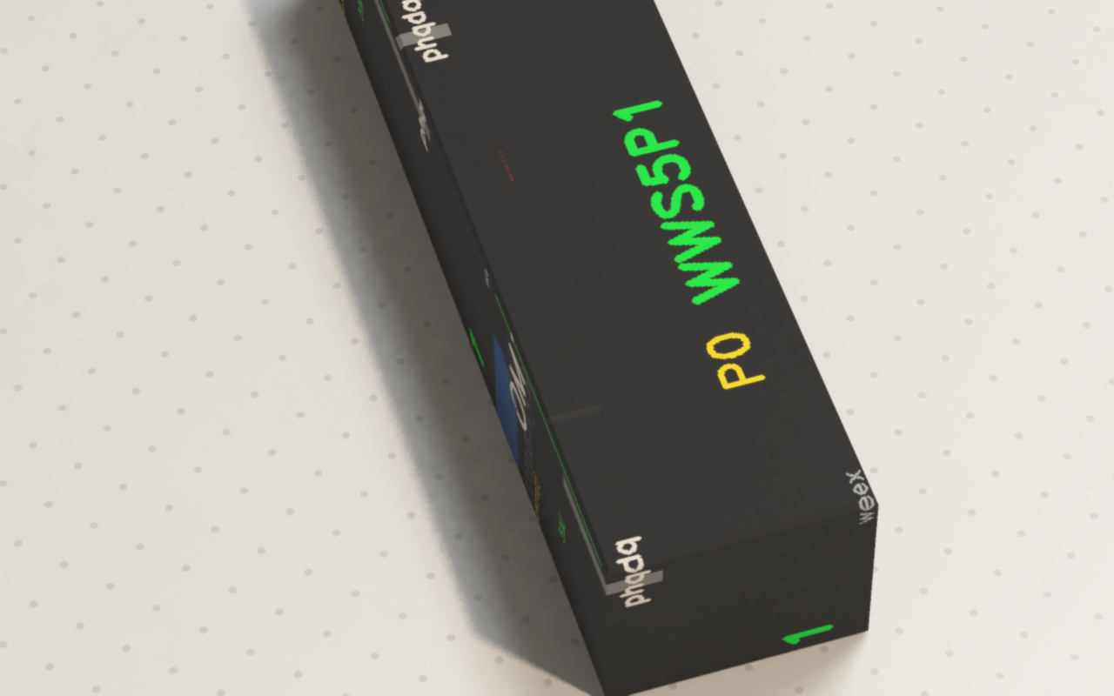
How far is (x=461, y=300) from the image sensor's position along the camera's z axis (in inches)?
31.75

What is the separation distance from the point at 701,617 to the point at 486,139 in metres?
0.103

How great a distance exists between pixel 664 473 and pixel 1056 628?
82 mm

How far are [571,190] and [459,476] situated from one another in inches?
2.28

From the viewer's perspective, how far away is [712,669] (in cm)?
76.2

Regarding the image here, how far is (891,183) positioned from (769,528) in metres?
0.122

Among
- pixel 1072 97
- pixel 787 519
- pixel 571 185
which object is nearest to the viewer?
pixel 787 519

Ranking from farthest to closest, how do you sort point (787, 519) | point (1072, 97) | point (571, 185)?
point (1072, 97) > point (571, 185) > point (787, 519)

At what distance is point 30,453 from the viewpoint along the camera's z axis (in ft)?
2.610

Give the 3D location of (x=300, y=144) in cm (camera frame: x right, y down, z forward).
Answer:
(-5.1, -4.0, 84.2)

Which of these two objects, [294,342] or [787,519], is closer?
[787,519]

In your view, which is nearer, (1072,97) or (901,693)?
(901,693)

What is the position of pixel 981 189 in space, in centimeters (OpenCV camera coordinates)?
(8.3, -3.1, 83.3)

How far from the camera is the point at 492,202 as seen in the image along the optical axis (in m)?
0.780

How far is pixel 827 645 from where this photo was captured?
767mm

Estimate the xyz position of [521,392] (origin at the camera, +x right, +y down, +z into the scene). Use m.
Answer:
(-0.006, 0.008, 0.766)

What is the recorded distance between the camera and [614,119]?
2.597 ft

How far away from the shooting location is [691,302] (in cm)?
76.4

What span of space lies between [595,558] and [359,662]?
5.7cm

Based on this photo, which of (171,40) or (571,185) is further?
(171,40)

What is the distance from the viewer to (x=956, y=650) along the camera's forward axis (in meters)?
0.766

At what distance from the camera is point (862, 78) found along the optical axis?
85.1 cm

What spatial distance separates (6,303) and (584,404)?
0.431 ft
